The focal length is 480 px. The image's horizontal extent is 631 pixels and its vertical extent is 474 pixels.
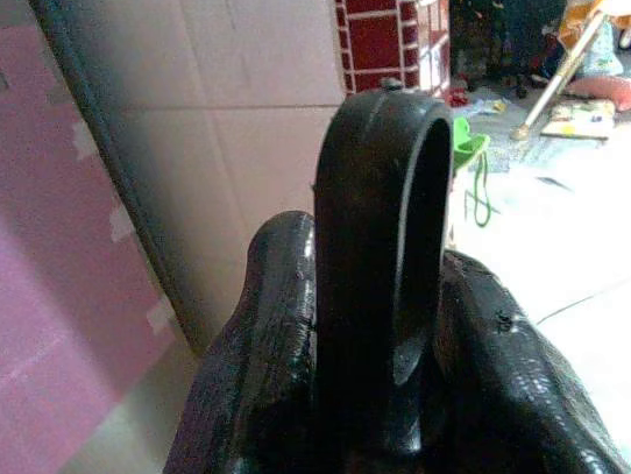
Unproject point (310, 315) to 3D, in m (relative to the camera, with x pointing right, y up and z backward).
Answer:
(-0.001, -0.011, -0.065)

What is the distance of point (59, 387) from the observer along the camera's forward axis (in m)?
0.509

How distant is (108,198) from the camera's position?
1.820 ft

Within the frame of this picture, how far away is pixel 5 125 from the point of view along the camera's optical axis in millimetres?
441

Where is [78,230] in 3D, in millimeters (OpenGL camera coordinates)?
(-253, 7, -519)

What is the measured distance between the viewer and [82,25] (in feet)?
1.864

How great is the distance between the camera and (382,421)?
2.41 inches

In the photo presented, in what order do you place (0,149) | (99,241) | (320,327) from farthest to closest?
(99,241)
(0,149)
(320,327)

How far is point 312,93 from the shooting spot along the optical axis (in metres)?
0.493

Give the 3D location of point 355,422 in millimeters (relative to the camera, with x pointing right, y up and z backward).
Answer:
(5, -24, -62)

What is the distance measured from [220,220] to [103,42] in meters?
0.260

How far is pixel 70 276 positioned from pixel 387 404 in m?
0.526

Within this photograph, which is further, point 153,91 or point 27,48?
point 153,91

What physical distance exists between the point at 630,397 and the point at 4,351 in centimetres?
107.6

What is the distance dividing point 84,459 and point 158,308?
19.0cm

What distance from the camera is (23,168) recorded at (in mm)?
459

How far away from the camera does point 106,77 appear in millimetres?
601

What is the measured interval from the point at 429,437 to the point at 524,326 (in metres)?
0.022

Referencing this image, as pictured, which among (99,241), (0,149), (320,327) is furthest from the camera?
(99,241)

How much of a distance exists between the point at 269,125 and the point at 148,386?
0.375m

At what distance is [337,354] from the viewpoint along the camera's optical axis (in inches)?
2.39

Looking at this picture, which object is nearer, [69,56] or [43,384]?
[43,384]

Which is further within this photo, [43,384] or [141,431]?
[141,431]
